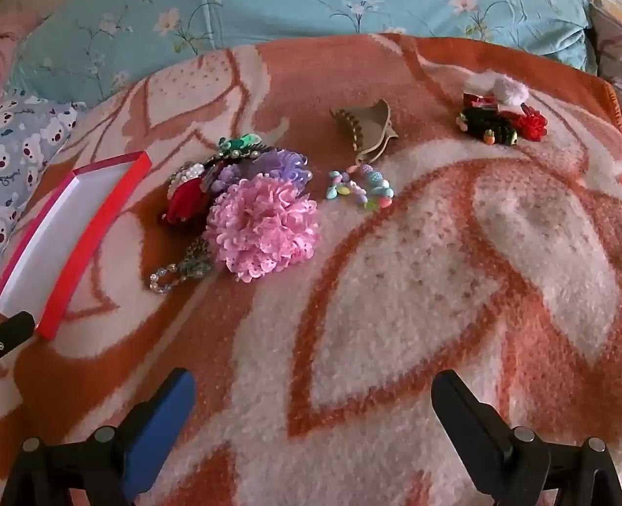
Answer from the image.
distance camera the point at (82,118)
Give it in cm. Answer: 54.4 centimeters
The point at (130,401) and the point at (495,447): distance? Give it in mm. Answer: 245 millimeters
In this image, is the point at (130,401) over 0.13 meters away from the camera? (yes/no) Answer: Yes
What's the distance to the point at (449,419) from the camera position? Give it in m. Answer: 0.083 meters
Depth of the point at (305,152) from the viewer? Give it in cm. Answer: 33.1 centimeters
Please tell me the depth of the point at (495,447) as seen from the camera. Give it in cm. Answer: 5.5 centimeters
